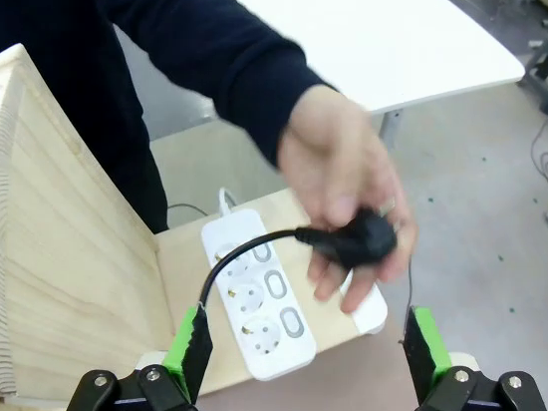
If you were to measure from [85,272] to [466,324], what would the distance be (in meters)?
1.398

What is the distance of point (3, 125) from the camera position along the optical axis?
149mm

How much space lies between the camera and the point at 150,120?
182.8 cm

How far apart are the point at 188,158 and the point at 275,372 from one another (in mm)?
1475

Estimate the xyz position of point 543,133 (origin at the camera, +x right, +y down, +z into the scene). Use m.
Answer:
(1.614, -0.451, 1.711)

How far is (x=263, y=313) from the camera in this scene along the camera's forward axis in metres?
0.337

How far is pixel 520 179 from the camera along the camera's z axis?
1544 mm

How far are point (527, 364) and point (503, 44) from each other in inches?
88.73

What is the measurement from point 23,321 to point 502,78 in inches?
34.77

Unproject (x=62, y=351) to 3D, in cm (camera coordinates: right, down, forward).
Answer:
(-10.5, 7.0, 14.5)

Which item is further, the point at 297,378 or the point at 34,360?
the point at 297,378

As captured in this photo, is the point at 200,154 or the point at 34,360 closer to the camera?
the point at 34,360

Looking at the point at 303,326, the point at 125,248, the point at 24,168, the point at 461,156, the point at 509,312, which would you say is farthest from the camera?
the point at 461,156

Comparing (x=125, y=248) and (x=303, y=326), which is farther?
(x=303, y=326)

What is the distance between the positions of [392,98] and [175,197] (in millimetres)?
1169

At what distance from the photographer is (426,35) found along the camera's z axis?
0.729 metres

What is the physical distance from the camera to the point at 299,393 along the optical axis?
1.241 feet

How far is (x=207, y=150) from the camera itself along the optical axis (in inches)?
66.45

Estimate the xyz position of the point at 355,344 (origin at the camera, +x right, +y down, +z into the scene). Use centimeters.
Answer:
(9.6, 16.7, 40.2)

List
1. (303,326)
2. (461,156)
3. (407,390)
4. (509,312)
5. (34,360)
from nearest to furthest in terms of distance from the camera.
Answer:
(34,360), (303,326), (407,390), (509,312), (461,156)

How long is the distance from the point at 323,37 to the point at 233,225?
1.727ft

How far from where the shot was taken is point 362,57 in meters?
0.679

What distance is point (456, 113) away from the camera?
69.99 inches
